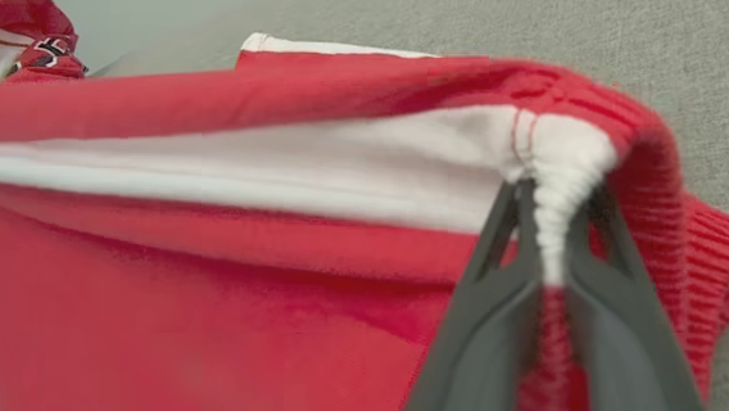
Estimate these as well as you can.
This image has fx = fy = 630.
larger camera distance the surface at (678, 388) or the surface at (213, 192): The surface at (213, 192)
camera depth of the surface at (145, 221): 183 millimeters
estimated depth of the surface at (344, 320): 157 millimeters
